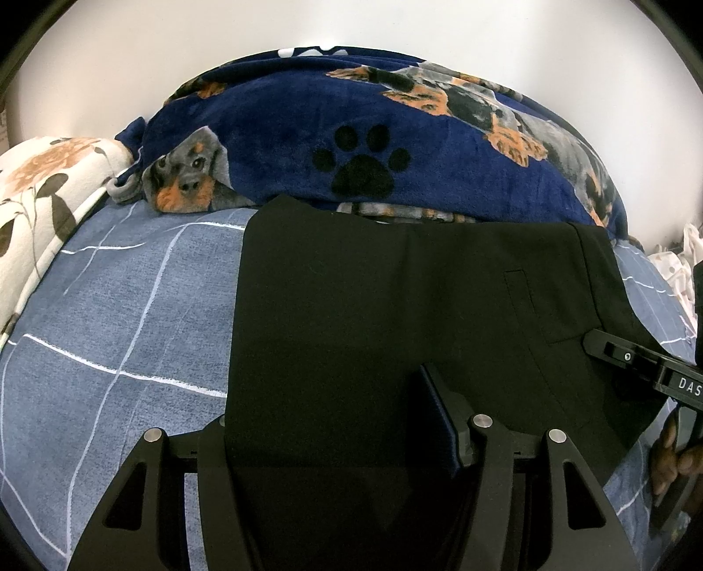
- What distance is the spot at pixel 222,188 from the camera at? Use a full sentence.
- From the viewpoint of this photo, the spot at pixel 222,188 is 19.9 centimeters away.
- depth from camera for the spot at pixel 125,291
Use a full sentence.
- The camera sees the spot at pixel 125,291 at a depth of 13.8 centimeters.
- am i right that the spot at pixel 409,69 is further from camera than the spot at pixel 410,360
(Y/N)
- Y
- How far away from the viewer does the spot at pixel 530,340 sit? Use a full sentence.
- From the lens, the spot at pixel 530,340 is about 11.7 centimeters away.
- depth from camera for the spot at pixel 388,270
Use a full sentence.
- The range from the camera to the spot at pixel 388,270 is 12.8 centimeters.
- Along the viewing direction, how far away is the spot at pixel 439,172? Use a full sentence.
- The depth of the spot at pixel 439,172 is 20.3 centimeters.
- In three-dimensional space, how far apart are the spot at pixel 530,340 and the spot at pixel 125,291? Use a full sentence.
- The Euclidean distance from the spot at pixel 530,340 to the spot at pixel 125,291 measures 25.1 centimeters.
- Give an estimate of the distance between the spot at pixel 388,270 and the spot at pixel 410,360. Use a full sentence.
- Between the spot at pixel 388,270 and the spot at pixel 410,360, the distance is 4.4 centimeters.
